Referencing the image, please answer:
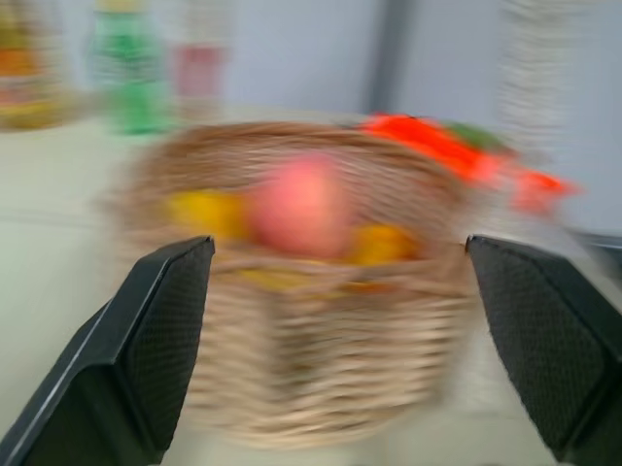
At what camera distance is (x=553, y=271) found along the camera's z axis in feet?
0.235

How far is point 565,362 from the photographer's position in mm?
65

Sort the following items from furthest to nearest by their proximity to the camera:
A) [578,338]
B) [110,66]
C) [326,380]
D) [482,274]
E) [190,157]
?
1. [110,66]
2. [190,157]
3. [326,380]
4. [482,274]
5. [578,338]

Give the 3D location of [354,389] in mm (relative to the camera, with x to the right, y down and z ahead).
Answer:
(20, 65, 158)

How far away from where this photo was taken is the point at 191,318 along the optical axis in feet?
0.275

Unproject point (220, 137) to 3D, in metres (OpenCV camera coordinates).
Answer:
(-0.059, -0.066, 0.264)

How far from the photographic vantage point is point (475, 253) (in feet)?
0.328

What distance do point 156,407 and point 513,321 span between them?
73 millimetres

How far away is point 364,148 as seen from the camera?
0.278 m

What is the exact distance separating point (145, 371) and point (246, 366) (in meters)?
0.096

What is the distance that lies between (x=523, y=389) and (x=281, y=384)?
0.098 meters

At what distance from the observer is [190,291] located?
0.274 feet

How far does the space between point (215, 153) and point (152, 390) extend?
22.0cm

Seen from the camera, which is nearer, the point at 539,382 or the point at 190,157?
the point at 539,382

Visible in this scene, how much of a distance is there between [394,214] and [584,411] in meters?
0.209

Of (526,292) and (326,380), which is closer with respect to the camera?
(526,292)

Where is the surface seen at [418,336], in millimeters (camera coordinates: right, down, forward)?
(45, 42, 155)

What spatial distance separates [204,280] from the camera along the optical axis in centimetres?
9.5

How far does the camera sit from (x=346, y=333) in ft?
0.482

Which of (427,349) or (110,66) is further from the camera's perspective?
(110,66)

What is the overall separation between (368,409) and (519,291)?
0.363ft

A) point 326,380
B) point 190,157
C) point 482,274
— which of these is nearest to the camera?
point 482,274

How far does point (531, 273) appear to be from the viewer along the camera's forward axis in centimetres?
7.5
